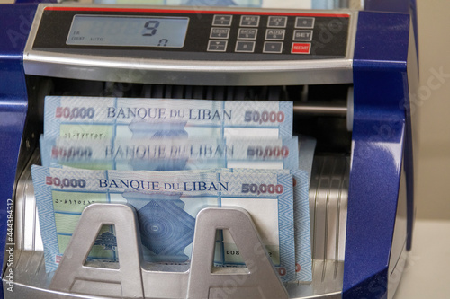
<question>the lcd display screen further than 32 inches from cam
(yes/no)</question>
<answer>no</answer>
<question>Depth reading at the blue banknote near (166, 210)?</question>
<answer>19.9 inches</answer>
<question>Is the machine control panel nearer than 15 inches to the camera or not? (yes/no)</question>
<answer>no</answer>
<question>Can you tell how far the spot at pixel (83, 182) is from the camera?</question>
<answer>19.9 inches</answer>
<question>Camera distance of the banknote stack near (175, 174)?</question>
<answer>19.6 inches</answer>
